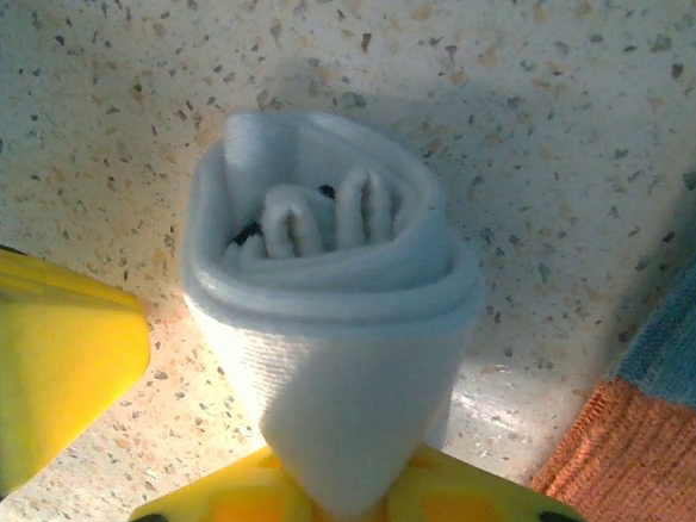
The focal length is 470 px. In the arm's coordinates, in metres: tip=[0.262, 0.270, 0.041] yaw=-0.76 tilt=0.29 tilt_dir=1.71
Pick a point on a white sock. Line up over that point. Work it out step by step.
White sock: at (329, 347)
Going straight down, the gripper lands at: (350, 464)
Offset right in the picture: about 0.002 m
Offset up in the picture: about 0.033 m
Picture right, in the arm's axes = (cos(yaw), sin(yaw)) = (cos(-0.76), sin(-0.76)) = (0.725, -0.689)
Picture up, in the arm's axes = (-sin(yaw), cos(yaw)) = (0.689, 0.725)
Move = offset right * picture right + offset up * picture up = 0.002 * (0.725, -0.689) + 0.033 * (0.689, 0.725) = (0.024, 0.023) m
Target = tip + move = (0.262, 0.270) + (0.024, 0.023) = (0.286, 0.293) m
Length of the move = sqrt(0.024^2 + 0.023^2) = 0.033 m
Lined up to begin with (within 0.02 m)? 0.033 >= 0.02, so no
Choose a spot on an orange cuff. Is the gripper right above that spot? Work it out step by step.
Orange cuff: at (641, 477)
Going straight down, the gripper lands at: (350, 464)
Offset right in the picture: about 0.061 m
Offset up in the picture: about -0.009 m
Picture right, in the arm's axes = (cos(yaw), sin(yaw)) = (cos(-0.76), sin(-0.76)) = (0.725, -0.689)
Picture up, in the arm's axes = (-sin(yaw), cos(yaw)) = (0.689, 0.725)
Move = offset right * picture right + offset up * picture up = 0.061 * (0.725, -0.689) + (-0.009) * (0.689, 0.725) = (0.038, -0.049) m
Target = tip + move = (0.262, 0.270) + (0.038, -0.049) = (0.300, 0.221) m
Length of the move = sqrt(0.038^2 + (-0.049)^2) = 0.062 m
Lined up (within 0.02 m)? 0.062 >= 0.02, so no
